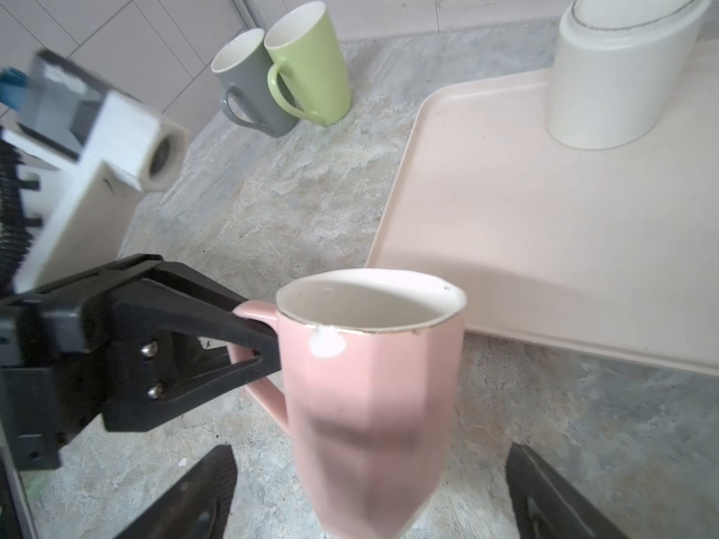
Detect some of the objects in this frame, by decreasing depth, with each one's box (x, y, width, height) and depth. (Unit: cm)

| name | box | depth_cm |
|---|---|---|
| gray mug | [211, 28, 87, 109] | 37.9 |
| green mug | [264, 1, 87, 125] | 35.0 |

